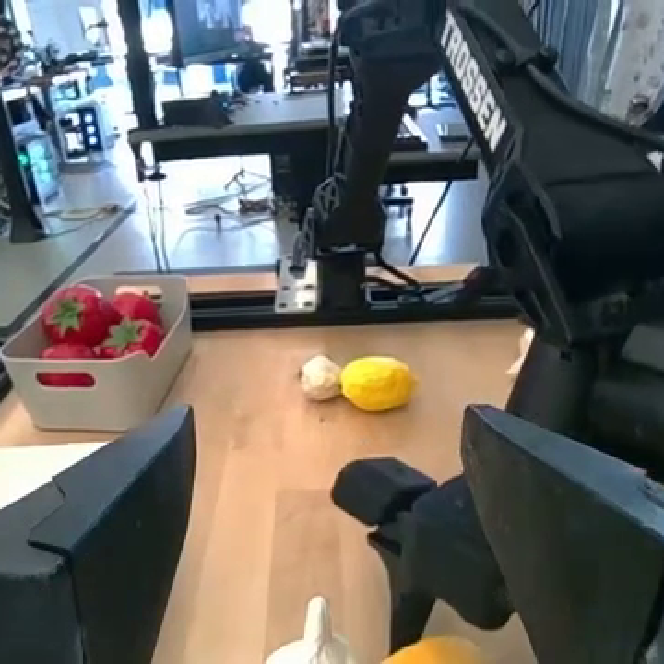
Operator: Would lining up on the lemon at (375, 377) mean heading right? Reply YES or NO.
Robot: YES
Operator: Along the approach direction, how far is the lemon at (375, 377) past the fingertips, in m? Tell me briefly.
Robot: 0.394 m along the approach axis.
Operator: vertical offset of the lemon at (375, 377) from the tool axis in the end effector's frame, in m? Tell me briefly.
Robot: Move the gripper 0.160 m down.
